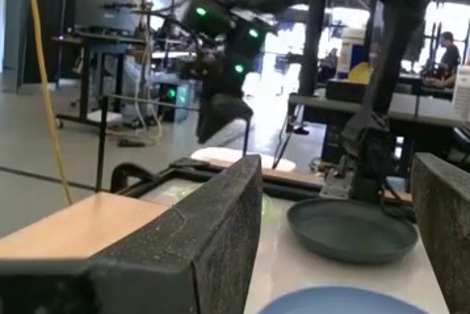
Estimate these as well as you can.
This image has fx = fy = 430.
Going by the picture from the wrist, should the gripper shift up or shift down to point at the blue plate @ (349, 313)?
Answer:
down
Along the gripper's forward direction, how far do the fingertips have left to the blue plate @ (349, 313) in centimeters? No need to be exact.
Answer:
24 cm
How should I move, left or right, to get my gripper in line with the blue plate @ (349, 313)?
Answer:
right
